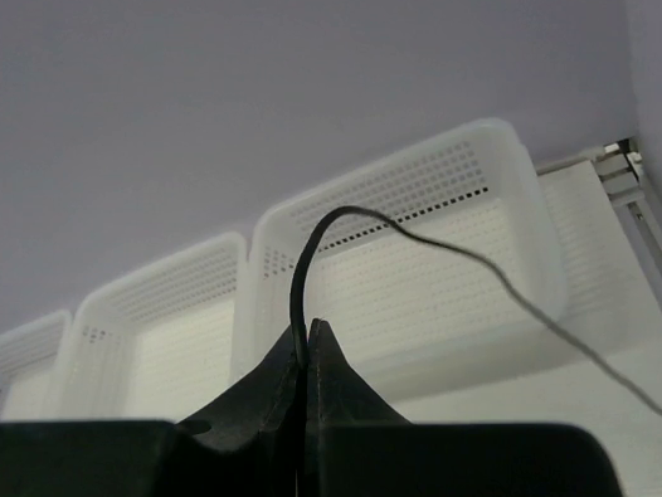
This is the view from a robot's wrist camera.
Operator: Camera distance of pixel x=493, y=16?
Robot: About 46.1 cm from the camera.
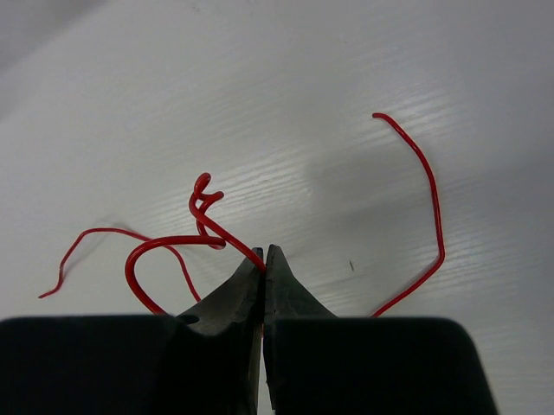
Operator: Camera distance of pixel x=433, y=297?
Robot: About 19.4 cm from the camera.
